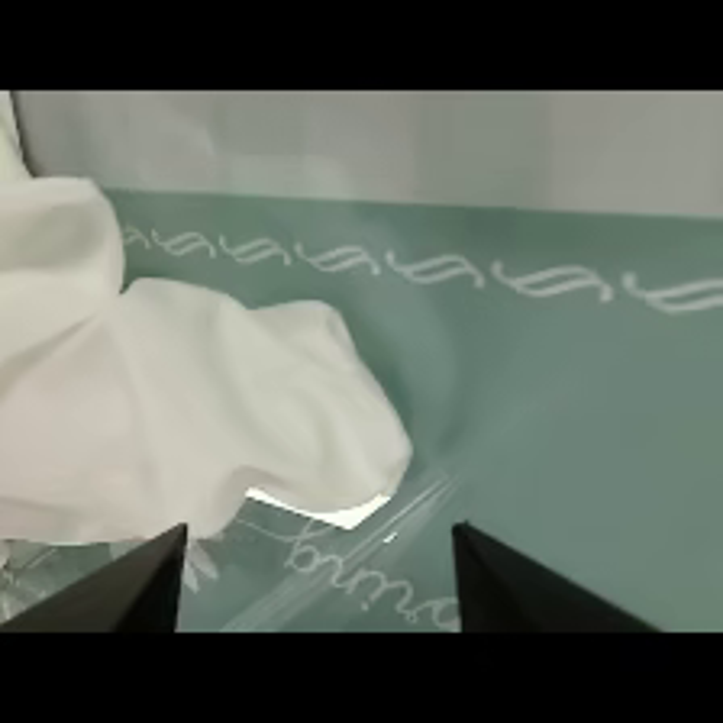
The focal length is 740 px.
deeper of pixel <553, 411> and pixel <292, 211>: pixel <292, 211>
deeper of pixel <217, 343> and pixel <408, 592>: pixel <408, 592>
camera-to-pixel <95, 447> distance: 234 millimeters
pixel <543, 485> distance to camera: 219 millimeters
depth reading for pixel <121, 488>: 239 millimeters
